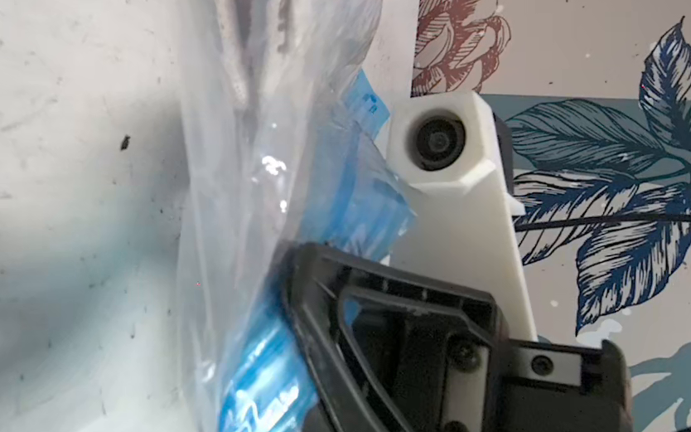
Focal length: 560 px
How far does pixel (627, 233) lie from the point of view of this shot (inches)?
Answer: 28.1in
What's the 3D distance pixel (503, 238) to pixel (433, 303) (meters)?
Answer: 0.056m
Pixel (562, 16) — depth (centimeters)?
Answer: 72.0cm
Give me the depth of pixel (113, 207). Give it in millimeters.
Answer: 123mm
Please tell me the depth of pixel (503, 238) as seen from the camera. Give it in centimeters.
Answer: 20.9cm
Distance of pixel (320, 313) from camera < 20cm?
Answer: Yep
